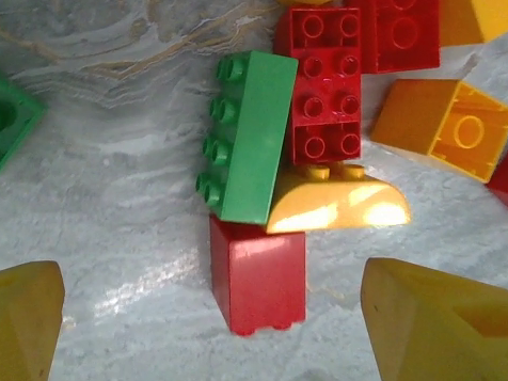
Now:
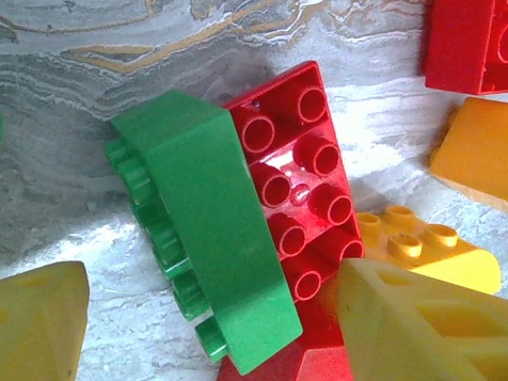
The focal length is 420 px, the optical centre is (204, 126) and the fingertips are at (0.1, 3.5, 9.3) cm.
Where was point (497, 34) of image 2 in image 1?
[388, 28]
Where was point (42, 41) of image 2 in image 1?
[70, 63]
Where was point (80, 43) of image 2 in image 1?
[92, 62]
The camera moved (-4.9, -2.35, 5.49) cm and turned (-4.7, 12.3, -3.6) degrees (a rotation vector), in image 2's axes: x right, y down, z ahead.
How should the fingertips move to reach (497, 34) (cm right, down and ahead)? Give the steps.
In image 1: (388, 28)
Lens distortion: small
Corrected for the turn = (388, 28) rotated by (4.7, -12.3, 3.6) degrees = (297, 7)
Disparity in x = 297 - 497 = -200 px
Pixels from centre = 297 - 204 = 93 px
Depth = (focal length * move right - pixels from centre * move ahead) / disparity = (420 * (-4.9) - 93 * 5.49) / (-200) = (-2058 - 510.57) / (-200) = -2568.57 / (-200) = 12.8 cm
Right of the camera ~ 9.1 cm
Down from the camera ~ -2.8 cm
Offset = (right, down, depth) - fingertips = (9.1, -2.8, 12.8) - (0.1, 3.5, 9.3) = (9.0, -6.3, 3.5) cm
If I closed now, would that point be between the fingertips? no
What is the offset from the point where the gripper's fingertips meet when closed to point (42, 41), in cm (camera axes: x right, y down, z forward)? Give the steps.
In image 1: (70, 63)
Lens distortion: small
Corrected for the turn = (70, 63) rotated by (4.7, -12.3, 3.6) degrees = (-36, 7)
Disparity in x = -36 - 42 = -78 px
Pixels from centre = -36 - 204 = -240 px
Depth = (focal length * move right - pixels from centre * move ahead) / disparity = (420 * (-4.9) - (-240) * 5.49) / (-78) = (-2058 - (-1317.6)) / (-78) = -740.4 / (-78) = 9.5 cm
Right of the camera = (x - centre x) * depth / focal length = (42 - 204) * 9.5 / 420 = -3.7 cm
Down from the camera = (y - centre y) * depth / focal length = (41 - 126) * 9.5 / 420 = -1.9 cm
Offset = (right, down, depth) - fingertips = (-3.7, -1.9, 9.5) - (0.1, 3.5, 9.3) = (-3.8, -5.4, 0.2) cm
If I closed now, would that point be between the fingertips? no
